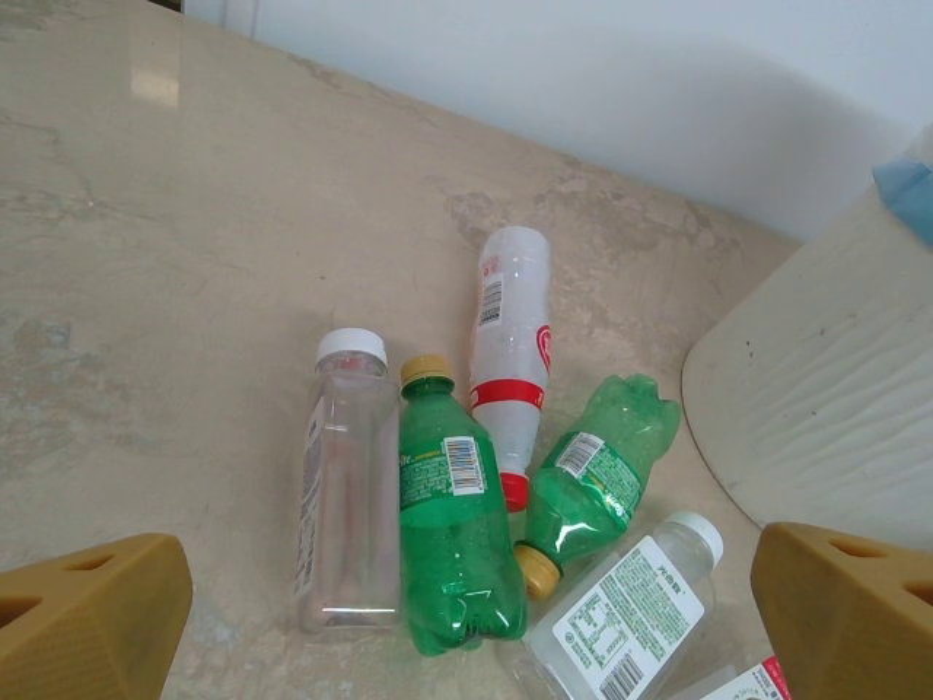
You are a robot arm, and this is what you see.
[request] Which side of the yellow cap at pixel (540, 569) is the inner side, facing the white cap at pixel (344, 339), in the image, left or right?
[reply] left
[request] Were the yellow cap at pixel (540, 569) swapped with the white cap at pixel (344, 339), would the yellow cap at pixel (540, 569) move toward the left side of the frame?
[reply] yes
